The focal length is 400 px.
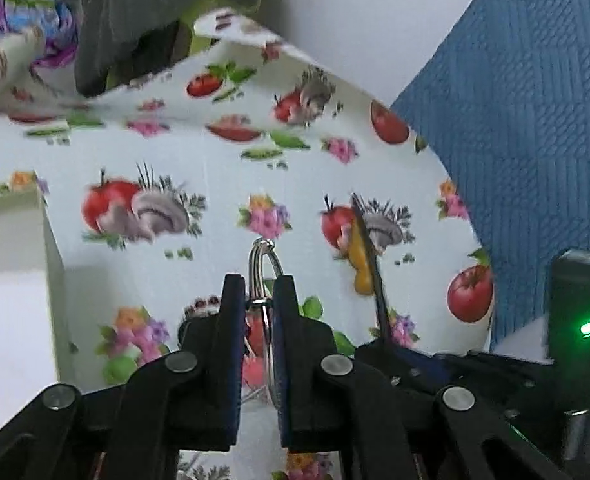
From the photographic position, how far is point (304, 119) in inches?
22.20

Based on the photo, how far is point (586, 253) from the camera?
0.123 metres

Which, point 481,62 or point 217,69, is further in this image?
point 217,69

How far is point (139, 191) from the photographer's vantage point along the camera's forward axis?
353 millimetres

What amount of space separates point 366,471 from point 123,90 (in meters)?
0.762

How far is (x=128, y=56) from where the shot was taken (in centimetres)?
71.9

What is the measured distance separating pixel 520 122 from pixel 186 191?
1.216 ft

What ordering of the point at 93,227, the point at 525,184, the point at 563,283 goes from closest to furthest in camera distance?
the point at 563,283 < the point at 93,227 < the point at 525,184

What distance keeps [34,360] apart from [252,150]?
1.033ft

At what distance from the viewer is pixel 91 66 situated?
0.766 m

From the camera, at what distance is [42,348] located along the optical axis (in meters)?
0.248

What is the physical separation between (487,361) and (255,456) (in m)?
0.178

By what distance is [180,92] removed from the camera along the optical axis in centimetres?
63.6

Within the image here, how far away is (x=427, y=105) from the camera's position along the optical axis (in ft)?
1.574

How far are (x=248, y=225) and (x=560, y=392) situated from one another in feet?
1.020

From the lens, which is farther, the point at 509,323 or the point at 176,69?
the point at 176,69

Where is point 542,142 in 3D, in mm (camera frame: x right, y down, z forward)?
(273, -95, 362)

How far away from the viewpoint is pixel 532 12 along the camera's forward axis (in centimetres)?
33.4

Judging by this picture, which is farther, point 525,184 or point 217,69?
point 217,69

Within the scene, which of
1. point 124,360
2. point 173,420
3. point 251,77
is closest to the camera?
point 173,420

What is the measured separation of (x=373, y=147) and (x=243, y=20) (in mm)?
274

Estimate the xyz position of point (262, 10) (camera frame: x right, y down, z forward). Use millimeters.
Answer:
(-77, -605, 927)

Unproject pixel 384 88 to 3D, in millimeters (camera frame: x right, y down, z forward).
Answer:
(161, -260, 646)
